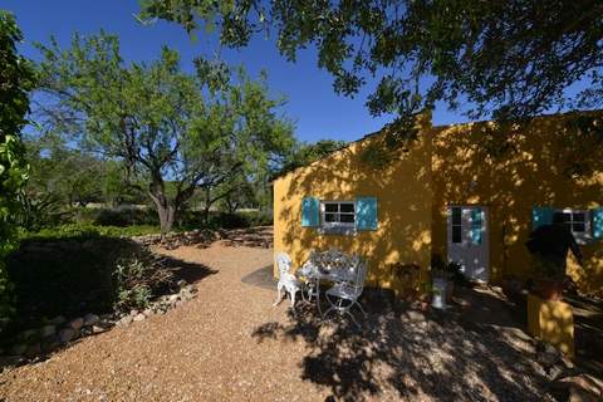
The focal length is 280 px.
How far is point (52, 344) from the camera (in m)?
4.12
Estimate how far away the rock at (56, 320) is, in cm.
457.4
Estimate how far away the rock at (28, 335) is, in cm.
404.9
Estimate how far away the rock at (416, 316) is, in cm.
521.1
